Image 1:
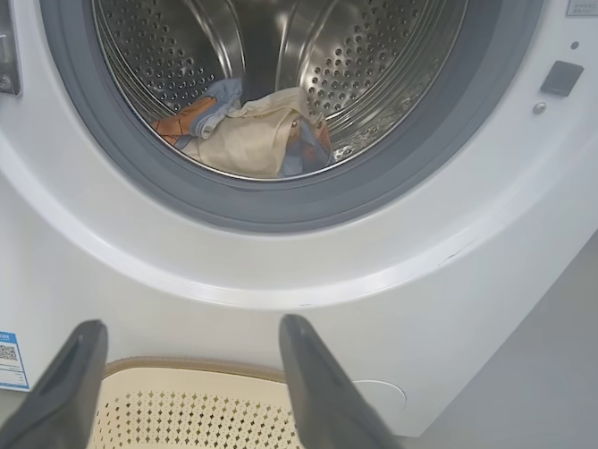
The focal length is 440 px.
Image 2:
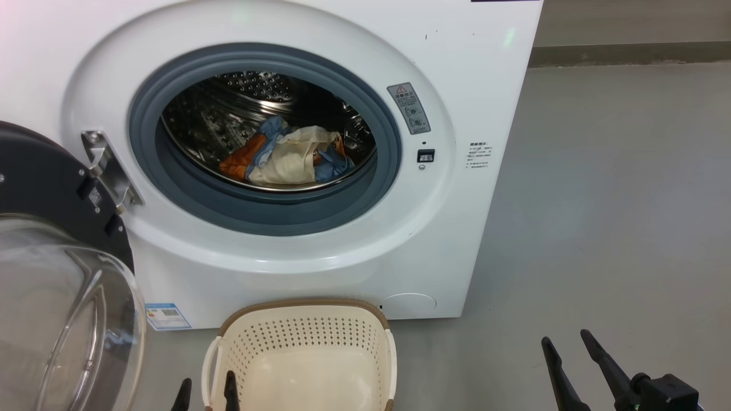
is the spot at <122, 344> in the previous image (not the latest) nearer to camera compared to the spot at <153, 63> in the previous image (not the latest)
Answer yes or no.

Yes

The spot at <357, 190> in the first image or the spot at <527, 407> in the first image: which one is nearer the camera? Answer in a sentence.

In the comparison between the spot at <357, 190> in the first image and the spot at <527, 407> in the first image, the closer to the camera is the spot at <357, 190> in the first image.

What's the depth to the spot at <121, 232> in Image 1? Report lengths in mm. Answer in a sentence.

The camera is separated from the spot at <121, 232> in Image 1 by 360 millimeters.

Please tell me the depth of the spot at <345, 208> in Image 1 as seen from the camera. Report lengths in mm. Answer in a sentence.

The spot at <345, 208> in Image 1 appears at a camera distance of 380 millimeters.

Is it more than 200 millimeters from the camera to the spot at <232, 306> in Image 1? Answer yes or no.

Yes

